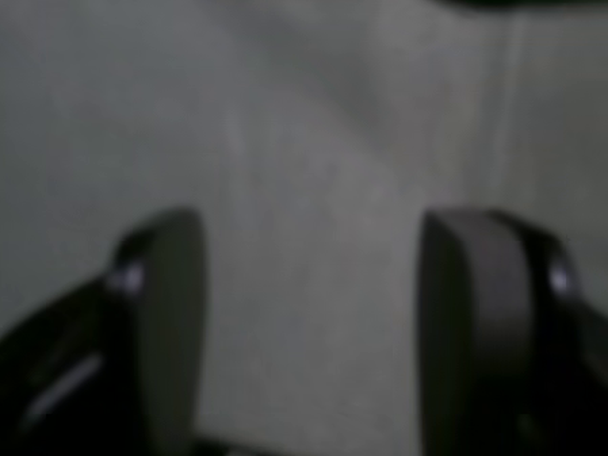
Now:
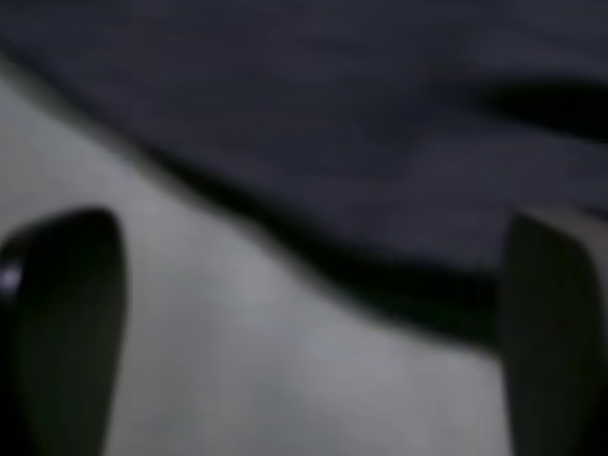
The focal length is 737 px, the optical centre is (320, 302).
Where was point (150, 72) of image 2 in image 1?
out of view
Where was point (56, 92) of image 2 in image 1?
out of view
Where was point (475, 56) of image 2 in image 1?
out of view
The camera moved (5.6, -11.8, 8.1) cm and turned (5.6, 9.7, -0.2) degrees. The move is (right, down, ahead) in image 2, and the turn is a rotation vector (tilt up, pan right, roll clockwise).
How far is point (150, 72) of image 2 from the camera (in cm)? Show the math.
Match in image 1: out of view, so can't triangulate
Estimated depth: about 20.5 cm
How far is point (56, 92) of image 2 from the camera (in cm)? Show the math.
Match in image 1: out of view, so can't triangulate
Estimated depth: about 20.1 cm
